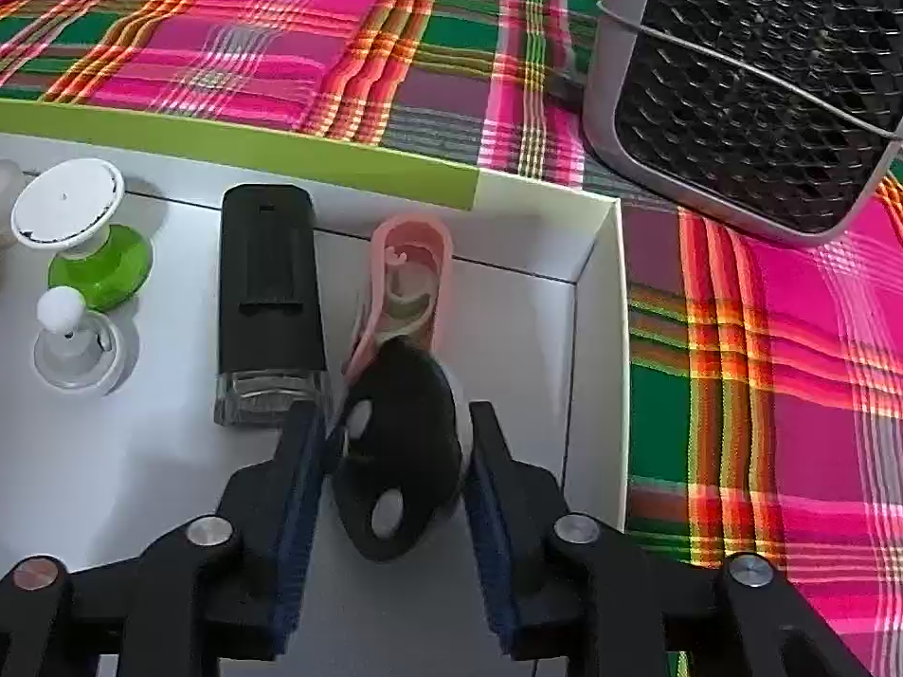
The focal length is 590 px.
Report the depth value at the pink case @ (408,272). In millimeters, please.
Approximately 146 millimeters
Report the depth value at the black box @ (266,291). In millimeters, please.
Approximately 134 millimeters
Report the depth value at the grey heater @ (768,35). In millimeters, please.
Approximately 134 millimeters
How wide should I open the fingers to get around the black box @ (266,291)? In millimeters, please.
Approximately 24 millimeters
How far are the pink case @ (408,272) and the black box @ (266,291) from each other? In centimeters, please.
Approximately 3.6 centimeters
